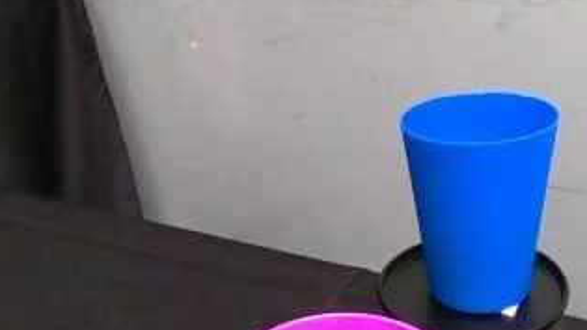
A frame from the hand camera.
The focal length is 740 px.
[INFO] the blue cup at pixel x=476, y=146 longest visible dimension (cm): 10
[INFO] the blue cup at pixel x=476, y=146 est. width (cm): 5
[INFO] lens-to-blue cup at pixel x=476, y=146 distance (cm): 27
